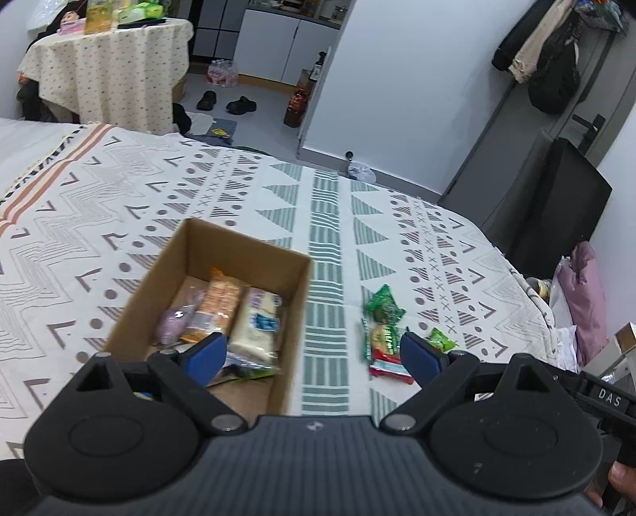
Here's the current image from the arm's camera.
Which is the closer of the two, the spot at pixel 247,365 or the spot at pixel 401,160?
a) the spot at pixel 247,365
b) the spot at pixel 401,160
a)

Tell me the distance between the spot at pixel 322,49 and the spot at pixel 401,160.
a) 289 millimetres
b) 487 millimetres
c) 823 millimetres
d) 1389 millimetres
d)

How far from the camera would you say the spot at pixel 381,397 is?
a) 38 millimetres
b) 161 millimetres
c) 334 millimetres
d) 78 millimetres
c)

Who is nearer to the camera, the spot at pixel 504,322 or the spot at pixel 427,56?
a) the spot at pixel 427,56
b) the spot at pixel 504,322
b)

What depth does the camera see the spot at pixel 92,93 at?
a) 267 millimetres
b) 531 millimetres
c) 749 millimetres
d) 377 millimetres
b)

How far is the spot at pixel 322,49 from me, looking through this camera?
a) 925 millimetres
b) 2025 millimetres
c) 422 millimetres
b)

